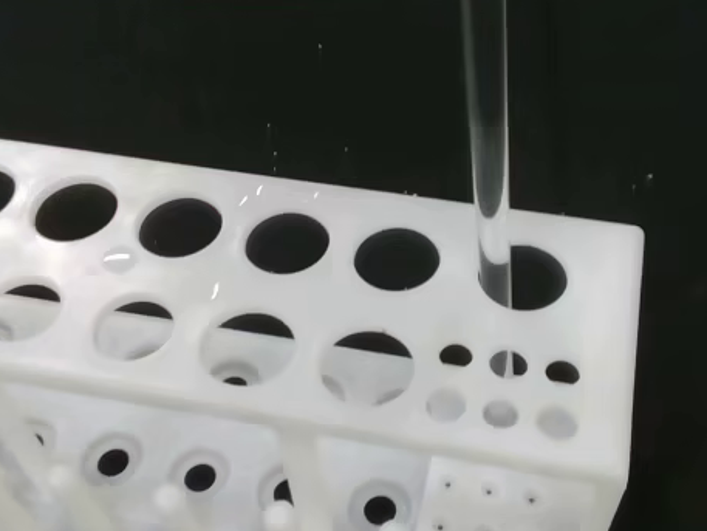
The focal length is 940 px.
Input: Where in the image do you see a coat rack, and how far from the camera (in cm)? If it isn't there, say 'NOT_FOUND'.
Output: NOT_FOUND
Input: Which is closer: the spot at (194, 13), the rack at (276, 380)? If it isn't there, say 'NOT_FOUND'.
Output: the rack at (276, 380)
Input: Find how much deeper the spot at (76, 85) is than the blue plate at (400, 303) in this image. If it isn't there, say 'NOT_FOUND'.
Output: NOT_FOUND
